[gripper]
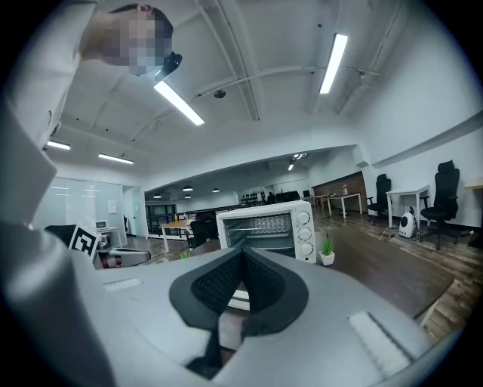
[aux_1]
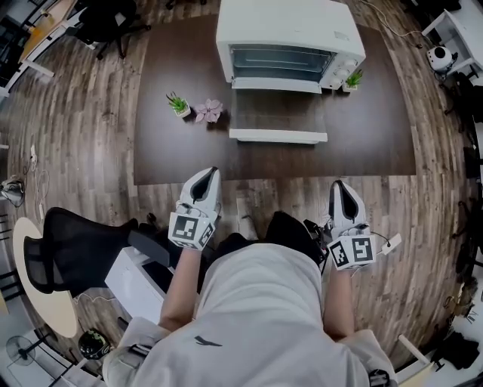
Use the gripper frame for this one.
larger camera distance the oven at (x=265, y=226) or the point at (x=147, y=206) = point at (x=147, y=206)
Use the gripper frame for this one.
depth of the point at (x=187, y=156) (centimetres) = 355
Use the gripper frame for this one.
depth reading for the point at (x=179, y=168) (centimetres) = 366
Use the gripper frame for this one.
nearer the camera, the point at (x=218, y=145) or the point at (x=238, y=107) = point at (x=238, y=107)
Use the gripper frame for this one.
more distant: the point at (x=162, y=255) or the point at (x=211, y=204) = point at (x=211, y=204)
